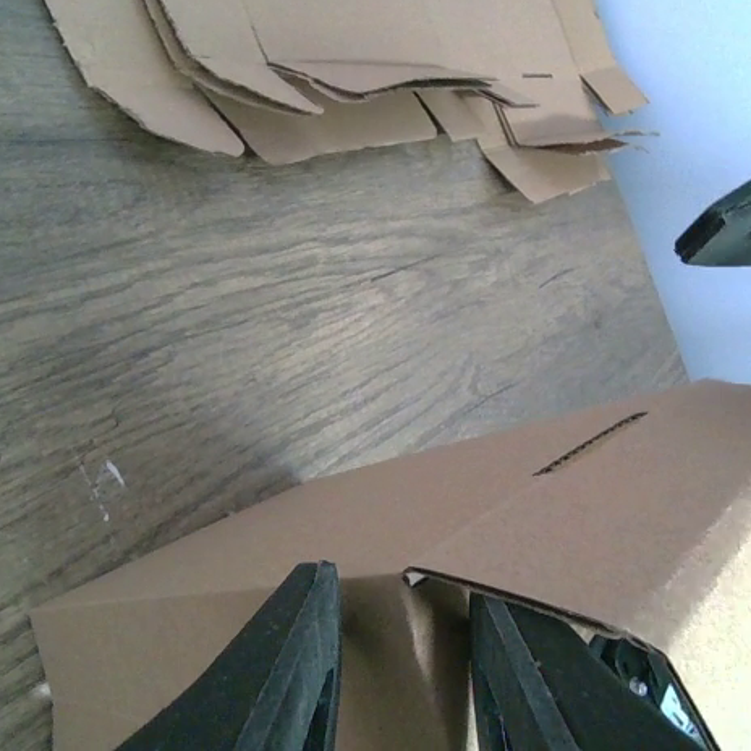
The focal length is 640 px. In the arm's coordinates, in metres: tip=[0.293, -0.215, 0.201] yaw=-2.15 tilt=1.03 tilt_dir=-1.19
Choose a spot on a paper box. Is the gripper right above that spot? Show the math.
Paper box: pixel (670, 520)
Where the gripper would land: (405, 599)
Offset right in the picture ≈ 0.028 m
Offset up in the picture ≈ 0.011 m
Picture right, in the arm's axes = (cos(yaw), sin(yaw)) = (cos(-2.15), sin(-2.15)) = (-0.547, -0.837)
Picture up, in the arm's axes = (-sin(yaw), cos(yaw)) = (0.837, -0.547)
Move = offset right × picture right + offset up × picture up = 0.028 × (-0.547, -0.837) + 0.011 × (0.837, -0.547) = (-0.006, -0.029) m
Goal = tip + move = (0.293, -0.215) + (-0.006, -0.029) = (0.287, -0.244) m
Distance to move = √((-0.006)² + (-0.029)²) = 0.030 m
Lined up (within 0.02 m)? 0.030 ≥ 0.02, so no
